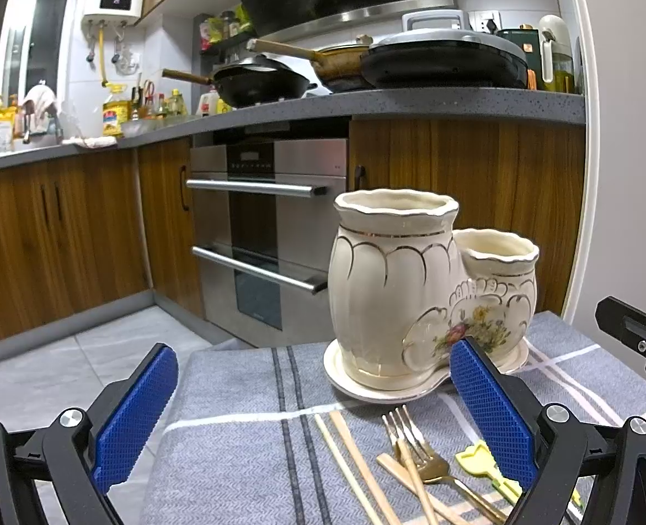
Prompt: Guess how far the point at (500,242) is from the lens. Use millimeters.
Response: Approximately 274 millimeters.

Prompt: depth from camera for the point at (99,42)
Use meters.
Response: The point at (99,42) sits about 1.293 meters away.

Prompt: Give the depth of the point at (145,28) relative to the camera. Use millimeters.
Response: About 1469 millimeters from the camera.

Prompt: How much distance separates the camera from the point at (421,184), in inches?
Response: Its depth is about 22.3 inches.

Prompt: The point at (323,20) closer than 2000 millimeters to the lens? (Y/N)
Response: Y

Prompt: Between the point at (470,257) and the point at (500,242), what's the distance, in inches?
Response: They're about 2.8 inches apart.

